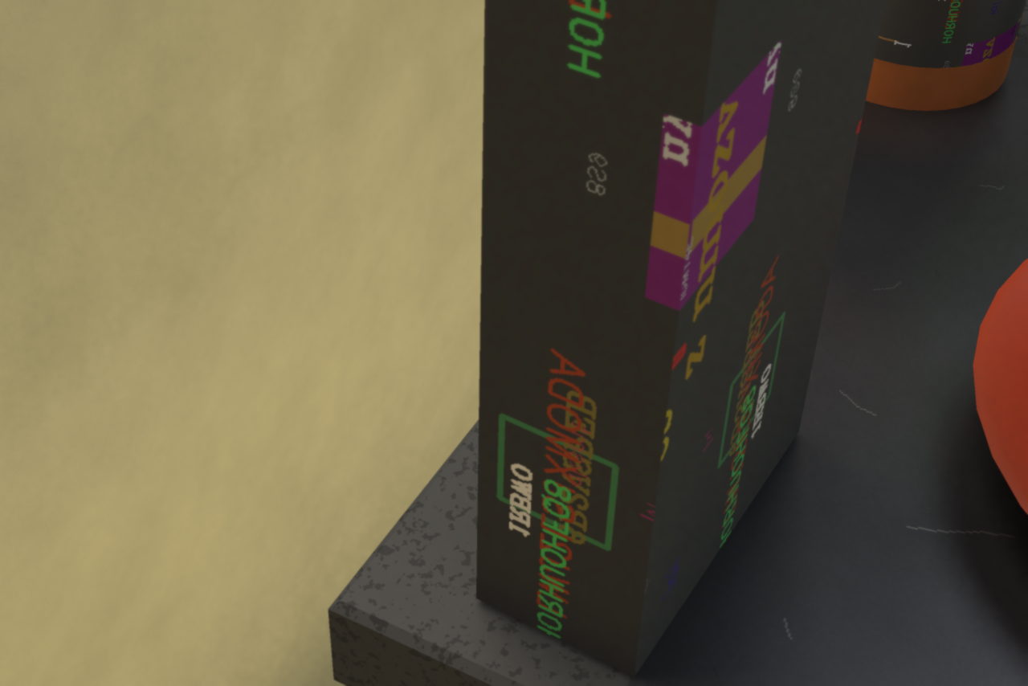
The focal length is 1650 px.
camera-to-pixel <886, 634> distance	34.8 cm
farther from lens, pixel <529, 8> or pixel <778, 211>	Pixel <778, 211>
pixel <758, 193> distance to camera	28.5 cm
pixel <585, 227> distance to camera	27.0 cm
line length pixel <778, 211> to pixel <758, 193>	1.7 cm
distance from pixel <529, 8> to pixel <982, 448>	19.2 cm
